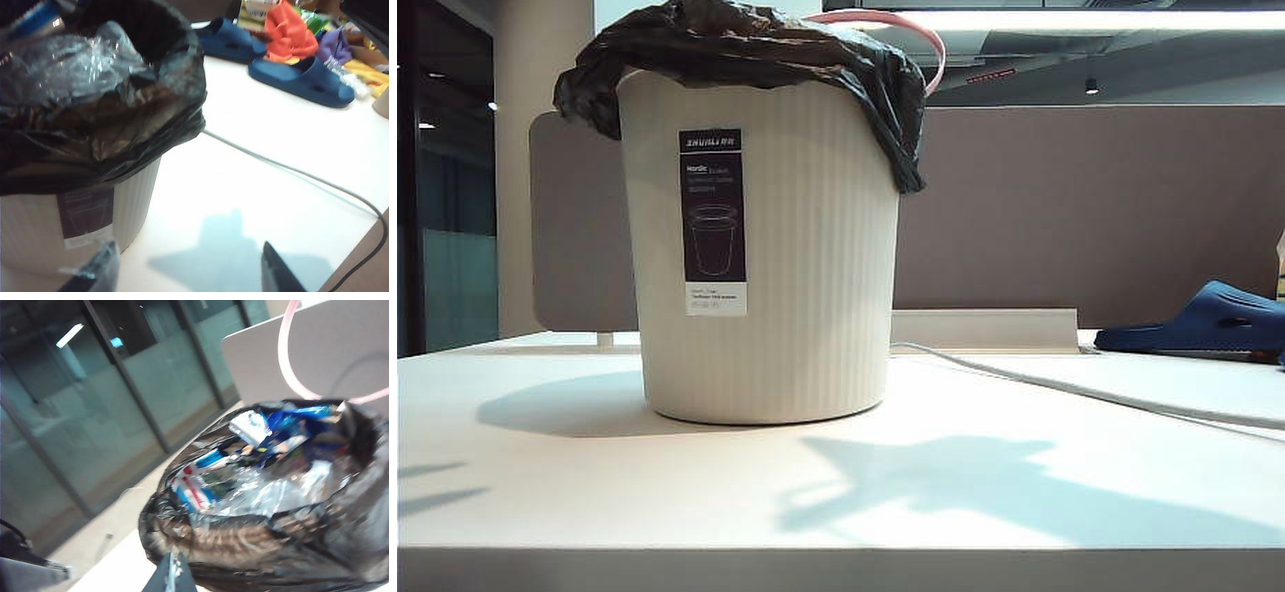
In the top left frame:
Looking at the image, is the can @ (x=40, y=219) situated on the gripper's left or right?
left
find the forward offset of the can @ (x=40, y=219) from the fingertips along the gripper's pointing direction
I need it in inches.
4.4
